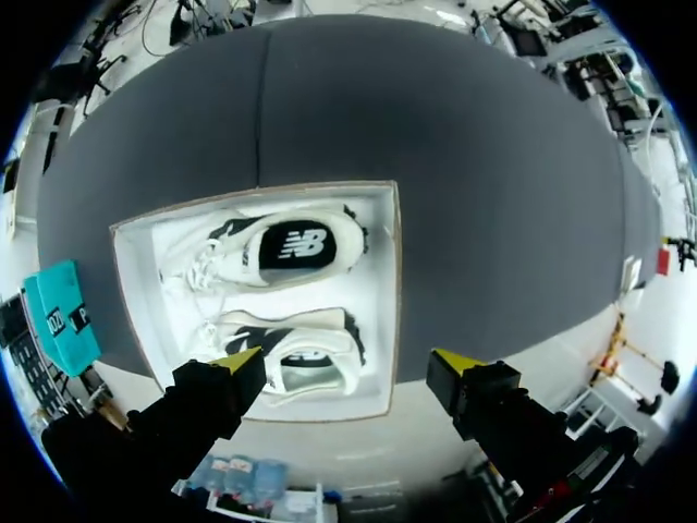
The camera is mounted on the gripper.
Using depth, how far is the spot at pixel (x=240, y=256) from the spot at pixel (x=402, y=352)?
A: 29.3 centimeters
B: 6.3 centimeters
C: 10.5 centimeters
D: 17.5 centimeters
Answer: A: 29.3 centimeters
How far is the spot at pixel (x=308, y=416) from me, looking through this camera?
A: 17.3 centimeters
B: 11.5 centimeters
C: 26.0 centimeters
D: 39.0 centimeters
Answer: C: 26.0 centimeters
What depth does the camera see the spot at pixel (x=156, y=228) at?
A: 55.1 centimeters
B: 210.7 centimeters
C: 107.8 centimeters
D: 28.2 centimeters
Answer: D: 28.2 centimeters
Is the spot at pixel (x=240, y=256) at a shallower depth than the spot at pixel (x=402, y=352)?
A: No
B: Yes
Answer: B: Yes
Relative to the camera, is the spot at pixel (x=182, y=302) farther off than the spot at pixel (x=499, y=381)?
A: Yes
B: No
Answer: A: Yes
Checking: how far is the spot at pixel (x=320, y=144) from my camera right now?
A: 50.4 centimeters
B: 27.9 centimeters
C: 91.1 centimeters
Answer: B: 27.9 centimeters
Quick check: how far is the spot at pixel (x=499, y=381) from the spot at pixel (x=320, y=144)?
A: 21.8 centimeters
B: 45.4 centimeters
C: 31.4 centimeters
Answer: C: 31.4 centimeters
